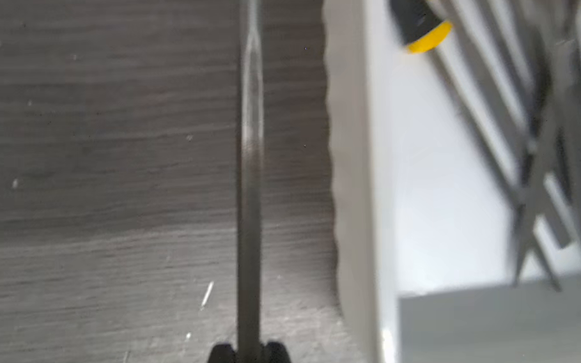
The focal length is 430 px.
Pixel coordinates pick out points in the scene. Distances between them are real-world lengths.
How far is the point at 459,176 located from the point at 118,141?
0.135 metres

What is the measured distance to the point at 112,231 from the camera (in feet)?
0.513

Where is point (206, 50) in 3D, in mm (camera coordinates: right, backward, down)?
(-32, -155, -47)

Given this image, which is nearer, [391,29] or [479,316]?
[391,29]

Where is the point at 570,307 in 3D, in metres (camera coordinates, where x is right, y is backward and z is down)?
(0.115, -0.201, 0.048)

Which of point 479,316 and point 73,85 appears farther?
point 479,316

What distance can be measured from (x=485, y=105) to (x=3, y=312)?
0.201 metres

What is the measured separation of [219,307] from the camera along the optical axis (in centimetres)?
17.1

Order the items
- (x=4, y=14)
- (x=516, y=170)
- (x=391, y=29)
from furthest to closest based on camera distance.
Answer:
(x=516, y=170) > (x=391, y=29) > (x=4, y=14)

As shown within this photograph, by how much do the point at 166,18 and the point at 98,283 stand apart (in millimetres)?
96

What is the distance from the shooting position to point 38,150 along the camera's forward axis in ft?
0.476

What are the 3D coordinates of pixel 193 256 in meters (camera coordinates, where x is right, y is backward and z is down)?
(-0.038, -0.165, 0.026)

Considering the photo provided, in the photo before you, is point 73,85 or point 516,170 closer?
point 73,85

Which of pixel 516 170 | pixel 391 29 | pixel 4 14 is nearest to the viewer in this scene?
pixel 4 14

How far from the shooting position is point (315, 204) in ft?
0.573

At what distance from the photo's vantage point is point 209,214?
0.540 ft

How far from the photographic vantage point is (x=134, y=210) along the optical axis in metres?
0.157

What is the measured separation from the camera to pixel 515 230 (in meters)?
0.195

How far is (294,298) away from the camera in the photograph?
0.177 metres

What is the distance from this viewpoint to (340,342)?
185 millimetres

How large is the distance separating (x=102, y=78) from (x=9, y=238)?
64 millimetres

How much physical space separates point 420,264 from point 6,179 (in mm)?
161

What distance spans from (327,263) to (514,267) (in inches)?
3.15
